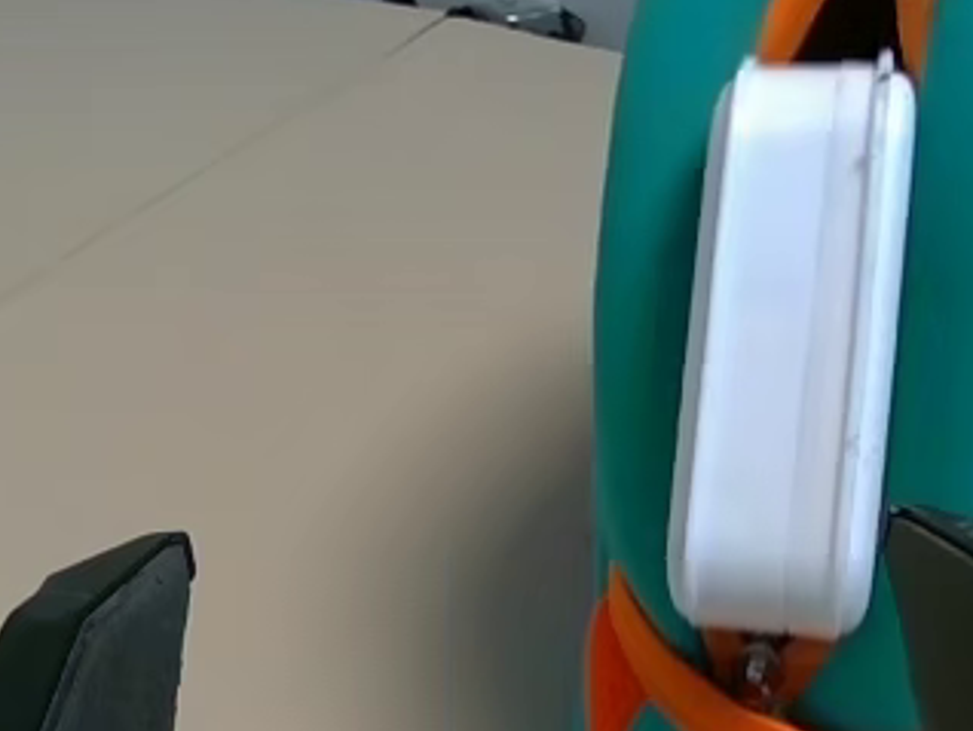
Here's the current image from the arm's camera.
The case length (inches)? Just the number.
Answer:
3.4
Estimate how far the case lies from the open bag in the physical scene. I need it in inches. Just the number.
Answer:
2.6
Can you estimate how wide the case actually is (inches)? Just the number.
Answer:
1.2
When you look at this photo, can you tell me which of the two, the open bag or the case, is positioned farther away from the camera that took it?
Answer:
open bag
